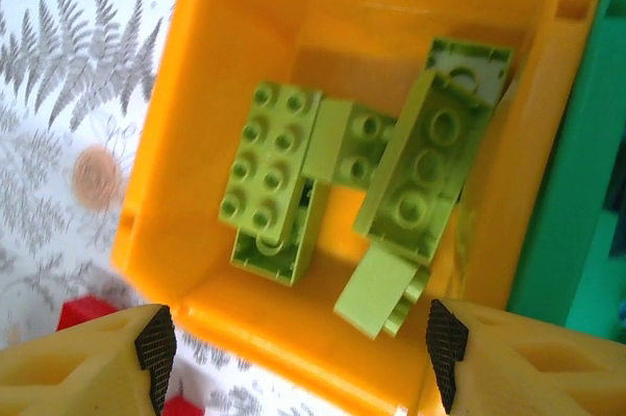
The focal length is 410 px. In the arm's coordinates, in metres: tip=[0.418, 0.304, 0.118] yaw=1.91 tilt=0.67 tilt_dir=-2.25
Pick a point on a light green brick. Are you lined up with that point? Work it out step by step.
Light green brick: pixel (351, 132)
Spot straight below the gripper: (365, 277)
Offset right in the image ≈ -0.001 m
Offset up in the image ≈ 0.053 m
Image right, in the arm's axes = (cos(yaw), sin(yaw)) = (cos(1.91), sin(1.91)) = (-0.333, 0.943)
Image up, in the arm's axes = (-sin(yaw), cos(yaw)) = (-0.943, -0.333)
Move = offset right × image right + offset up × image up = -0.001 × (-0.333, 0.943) + 0.053 × (-0.943, -0.333) = (-0.050, -0.019) m
New position = tip + move = (0.418, 0.304) + (-0.050, -0.019) = (0.368, 0.285) m
Length of the move = √((-0.050)² + (-0.019)²) = 0.053 m
Lined up (within 0.02 m)? 0.053 ≥ 0.02, so no
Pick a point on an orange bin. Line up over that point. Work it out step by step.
Orange bin: pixel (332, 4)
Spot straight below the gripper: (365, 277)
Offset right in the image ≈ -0.016 m
Offset up in the image ≈ 0.122 m
Image right, in the arm's axes = (cos(yaw), sin(yaw)) = (cos(1.91), sin(1.91)) = (-0.333, 0.943)
Image up, in the arm's axes = (-sin(yaw), cos(yaw)) = (-0.943, -0.333)
Move = offset right × image right + offset up × image up = -0.016 × (-0.333, 0.943) + 0.122 × (-0.943, -0.333) = (-0.110, -0.056) m
New position = tip + move = (0.418, 0.304) + (-0.110, -0.056) = (0.308, 0.248) m
Length of the move = √((-0.110)² + (-0.056)²) = 0.123 m
Lined up to begin with (within 0.02 m)? 0.123 ≥ 0.02, so no
